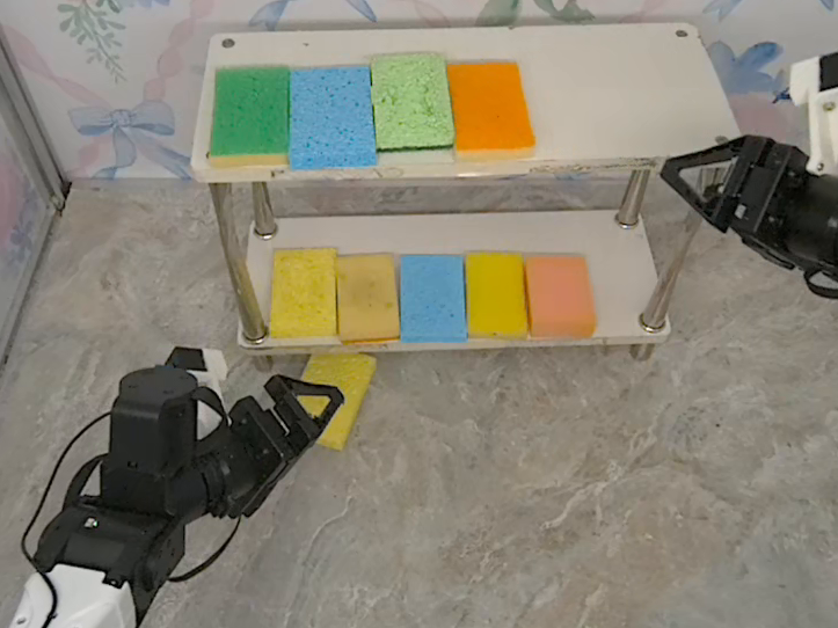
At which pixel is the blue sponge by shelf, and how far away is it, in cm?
(333, 116), 78.2 cm
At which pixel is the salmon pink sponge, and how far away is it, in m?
(560, 289), 1.012 m
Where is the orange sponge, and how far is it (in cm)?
(492, 117), 77.8 cm
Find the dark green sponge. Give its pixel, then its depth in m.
(249, 117), 0.770 m
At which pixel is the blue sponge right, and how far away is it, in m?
(432, 287), 1.019 m
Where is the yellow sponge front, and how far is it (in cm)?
(496, 301), 100.1 cm
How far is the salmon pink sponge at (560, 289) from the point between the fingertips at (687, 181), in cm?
36.1
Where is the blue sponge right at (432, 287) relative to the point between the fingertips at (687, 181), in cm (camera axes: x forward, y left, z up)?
35.5, 19.0, -8.7
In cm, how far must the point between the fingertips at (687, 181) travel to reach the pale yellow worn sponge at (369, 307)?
43.5
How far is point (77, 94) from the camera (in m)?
1.149
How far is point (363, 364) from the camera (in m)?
1.027
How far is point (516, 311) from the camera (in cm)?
99.2
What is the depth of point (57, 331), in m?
1.072
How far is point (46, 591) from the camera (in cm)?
53.7
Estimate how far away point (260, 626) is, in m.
0.852
